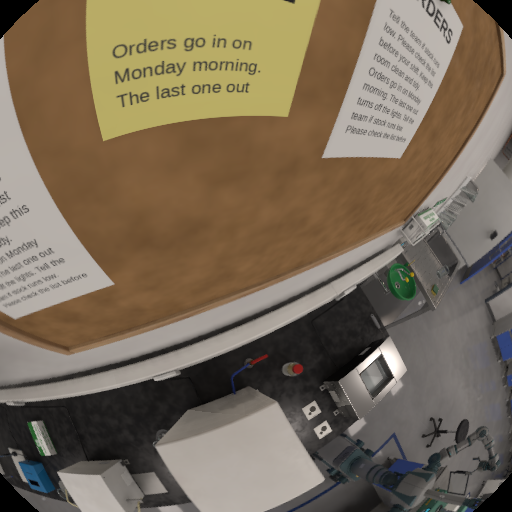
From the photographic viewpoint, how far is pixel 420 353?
182.5 cm

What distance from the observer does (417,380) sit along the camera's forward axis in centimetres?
162.0

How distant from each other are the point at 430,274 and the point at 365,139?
6.373ft

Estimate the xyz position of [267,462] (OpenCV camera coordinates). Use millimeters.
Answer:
(27, 477, 291)

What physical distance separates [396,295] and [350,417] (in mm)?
861

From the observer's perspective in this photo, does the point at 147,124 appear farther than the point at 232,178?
No

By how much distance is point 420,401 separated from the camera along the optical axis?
145.9 centimetres

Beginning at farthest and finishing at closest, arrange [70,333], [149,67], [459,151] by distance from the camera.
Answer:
[459,151]
[70,333]
[149,67]

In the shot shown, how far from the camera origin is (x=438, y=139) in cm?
19.0

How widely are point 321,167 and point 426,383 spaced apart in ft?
10.32

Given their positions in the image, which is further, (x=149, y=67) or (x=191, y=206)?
(x=191, y=206)

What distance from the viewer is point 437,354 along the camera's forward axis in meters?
1.82

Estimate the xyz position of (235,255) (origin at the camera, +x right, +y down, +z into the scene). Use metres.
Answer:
(-0.022, -0.001, 0.214)

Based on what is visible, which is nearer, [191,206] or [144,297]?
[191,206]

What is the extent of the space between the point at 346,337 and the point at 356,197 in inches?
40.53

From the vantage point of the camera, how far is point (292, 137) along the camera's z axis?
0.12 metres

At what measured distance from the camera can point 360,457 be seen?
875 mm

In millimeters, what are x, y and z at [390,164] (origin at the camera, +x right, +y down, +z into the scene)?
(169, -115, 197)

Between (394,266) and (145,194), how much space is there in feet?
5.30

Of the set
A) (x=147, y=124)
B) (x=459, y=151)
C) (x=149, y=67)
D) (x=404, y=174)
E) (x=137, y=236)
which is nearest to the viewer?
(x=149, y=67)

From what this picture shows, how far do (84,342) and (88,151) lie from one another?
300 mm

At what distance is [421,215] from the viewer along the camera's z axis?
0.60 metres

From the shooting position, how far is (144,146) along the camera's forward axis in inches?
3.10
